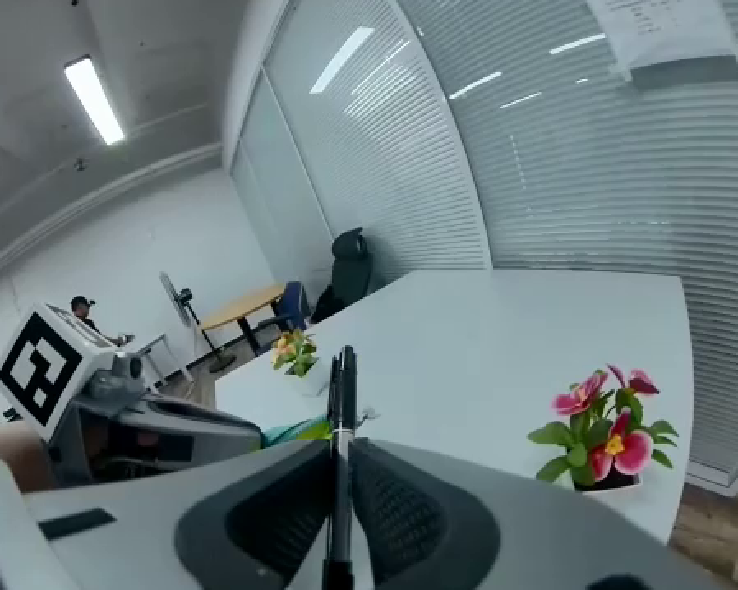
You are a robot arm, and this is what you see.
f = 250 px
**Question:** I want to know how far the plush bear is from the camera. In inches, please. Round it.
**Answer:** no plush bear visible

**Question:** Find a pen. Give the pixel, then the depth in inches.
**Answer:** (337, 510), 4 inches

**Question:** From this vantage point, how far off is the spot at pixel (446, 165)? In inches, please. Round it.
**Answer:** 34

